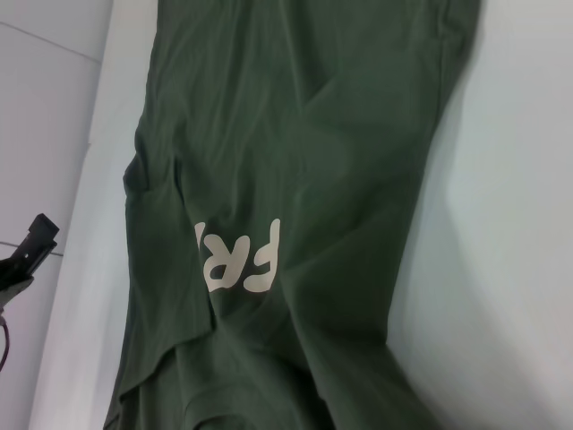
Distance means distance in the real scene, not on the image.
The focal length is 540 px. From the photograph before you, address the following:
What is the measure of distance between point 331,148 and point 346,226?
0.061 meters

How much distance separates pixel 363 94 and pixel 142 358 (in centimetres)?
30.3

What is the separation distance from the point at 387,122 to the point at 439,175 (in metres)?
0.046

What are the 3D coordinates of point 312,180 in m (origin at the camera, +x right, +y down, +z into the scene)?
(0.012, -0.021, 0.307)

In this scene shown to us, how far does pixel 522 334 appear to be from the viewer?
204mm

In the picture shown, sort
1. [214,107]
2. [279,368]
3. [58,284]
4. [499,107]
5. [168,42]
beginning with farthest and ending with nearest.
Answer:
1. [58,284]
2. [168,42]
3. [214,107]
4. [279,368]
5. [499,107]

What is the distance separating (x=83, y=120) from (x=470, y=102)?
0.922 m

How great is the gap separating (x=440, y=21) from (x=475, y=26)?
23 millimetres

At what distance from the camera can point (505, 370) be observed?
0.675 feet

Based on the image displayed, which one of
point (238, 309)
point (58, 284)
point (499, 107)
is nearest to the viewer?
point (499, 107)

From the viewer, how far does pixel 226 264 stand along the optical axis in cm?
37.9

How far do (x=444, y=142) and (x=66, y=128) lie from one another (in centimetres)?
90.5

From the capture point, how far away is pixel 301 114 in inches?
14.21

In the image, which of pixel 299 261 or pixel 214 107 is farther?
pixel 214 107

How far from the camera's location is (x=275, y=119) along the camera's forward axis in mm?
397

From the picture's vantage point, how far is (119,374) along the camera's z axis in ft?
1.675

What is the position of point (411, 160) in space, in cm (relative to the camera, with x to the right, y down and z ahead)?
(5.8, -2.8, 26.5)

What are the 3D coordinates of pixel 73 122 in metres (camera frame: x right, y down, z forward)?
(-0.406, -0.178, 1.019)

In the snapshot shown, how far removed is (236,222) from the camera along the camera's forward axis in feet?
1.306

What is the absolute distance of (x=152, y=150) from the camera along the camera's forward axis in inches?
24.79

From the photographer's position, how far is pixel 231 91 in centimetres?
48.0

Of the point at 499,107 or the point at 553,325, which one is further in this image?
the point at 499,107

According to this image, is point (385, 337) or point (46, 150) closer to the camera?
point (385, 337)
